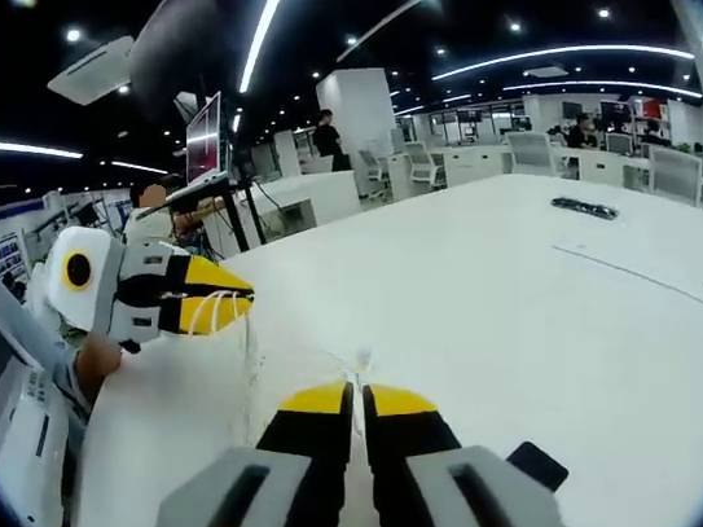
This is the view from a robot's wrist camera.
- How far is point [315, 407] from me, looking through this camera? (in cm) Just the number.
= 9.4
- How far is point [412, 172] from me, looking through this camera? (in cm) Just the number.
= 348.8
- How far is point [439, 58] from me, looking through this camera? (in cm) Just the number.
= 394.4
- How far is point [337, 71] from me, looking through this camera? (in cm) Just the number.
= 393.9
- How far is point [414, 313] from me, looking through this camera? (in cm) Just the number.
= 26.4
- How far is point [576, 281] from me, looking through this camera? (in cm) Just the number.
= 23.2
